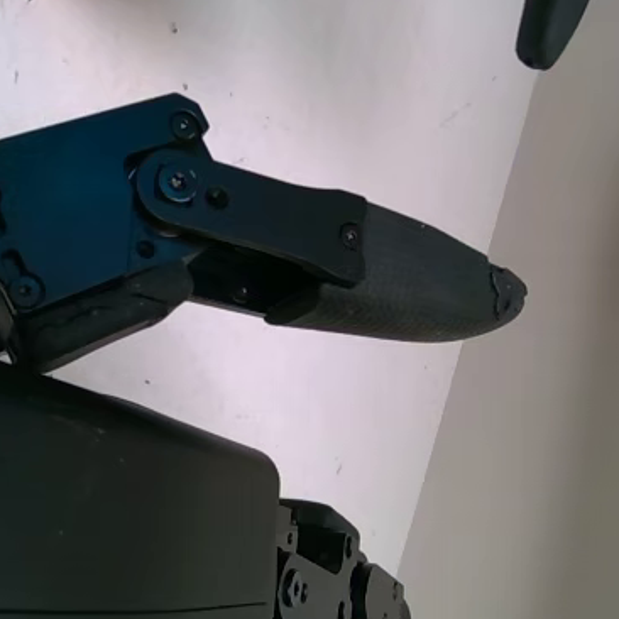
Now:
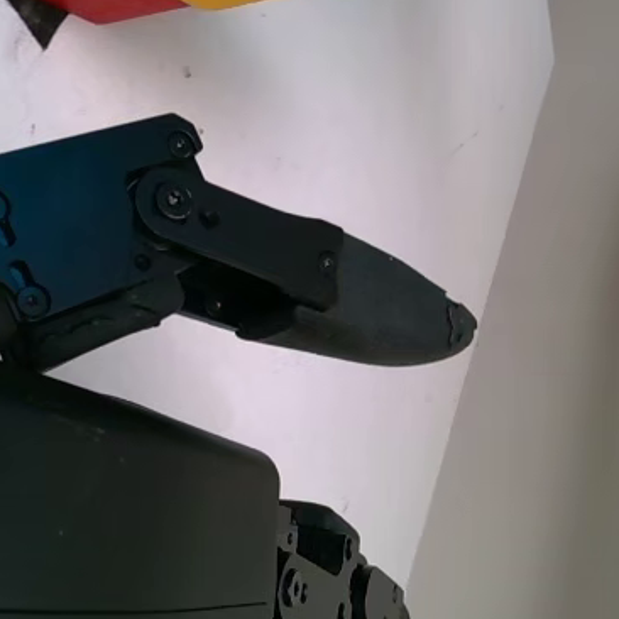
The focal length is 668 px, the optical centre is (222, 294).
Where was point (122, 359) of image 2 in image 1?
hidden
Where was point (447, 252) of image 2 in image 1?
[442, 219]
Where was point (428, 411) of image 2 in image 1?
[425, 377]
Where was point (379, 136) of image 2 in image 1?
[371, 99]
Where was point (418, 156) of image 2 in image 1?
[412, 121]
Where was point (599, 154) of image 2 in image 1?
[600, 126]
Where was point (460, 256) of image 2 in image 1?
[457, 223]
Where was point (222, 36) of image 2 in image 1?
out of view
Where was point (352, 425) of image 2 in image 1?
[347, 385]
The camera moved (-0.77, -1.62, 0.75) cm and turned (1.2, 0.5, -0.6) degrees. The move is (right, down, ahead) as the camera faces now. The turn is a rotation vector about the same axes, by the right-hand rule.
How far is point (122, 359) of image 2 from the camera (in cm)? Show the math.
Match in image 1: hidden, so can't triangulate
Estimated depth ~ 28.0 cm
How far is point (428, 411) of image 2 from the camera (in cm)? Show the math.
Match in image 1: (425, 377)
Lens distortion: small
Corrected for the turn = (425, 377) rotated by (-1.2, -0.5, 0.6) degrees = (418, 393)
Shift in y = 393 - 411 = -18 px
Pixels from centre = 393 - 294 = 99 px
Depth = (focal length * move down - pixels from centre * move ahead) / shift = (668 * (-1.62) - 99 * 0.75) / (-18) = (-1082.16 - 74.25) / (-18) = -1156.41 / (-18) = 64.2 cm
